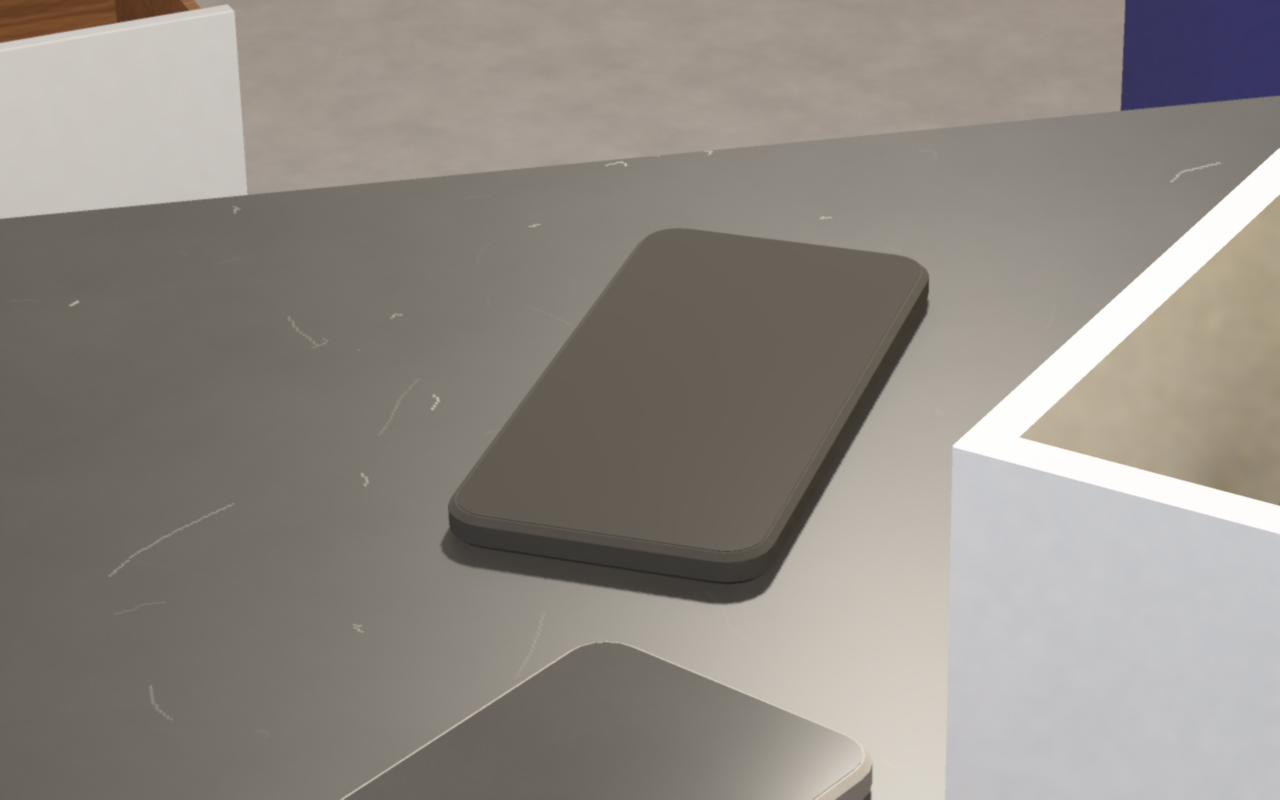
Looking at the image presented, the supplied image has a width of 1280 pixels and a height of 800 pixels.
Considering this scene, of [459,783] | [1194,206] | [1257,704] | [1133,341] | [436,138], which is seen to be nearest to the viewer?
[1257,704]

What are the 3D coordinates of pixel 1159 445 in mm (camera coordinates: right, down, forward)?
(83, 7, 643)

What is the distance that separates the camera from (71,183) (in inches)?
100.39

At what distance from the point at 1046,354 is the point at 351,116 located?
2179mm

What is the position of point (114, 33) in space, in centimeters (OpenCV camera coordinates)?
(-32.9, -22.9, 251.6)

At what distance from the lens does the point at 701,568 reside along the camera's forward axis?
0.89 meters

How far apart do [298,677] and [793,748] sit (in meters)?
0.11

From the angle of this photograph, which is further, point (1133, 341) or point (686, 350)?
point (686, 350)

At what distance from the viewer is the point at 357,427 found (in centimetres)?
95.5

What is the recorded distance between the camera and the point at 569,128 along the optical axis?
3098 millimetres

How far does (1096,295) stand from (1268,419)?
1.067ft

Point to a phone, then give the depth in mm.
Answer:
[693, 407], 943 mm

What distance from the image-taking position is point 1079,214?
1.05m

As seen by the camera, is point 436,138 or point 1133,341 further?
point 436,138

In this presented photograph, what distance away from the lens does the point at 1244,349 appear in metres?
0.67

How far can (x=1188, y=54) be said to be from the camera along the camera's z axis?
103.17 inches

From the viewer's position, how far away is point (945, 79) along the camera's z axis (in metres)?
3.17

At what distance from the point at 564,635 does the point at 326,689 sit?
2.13 inches
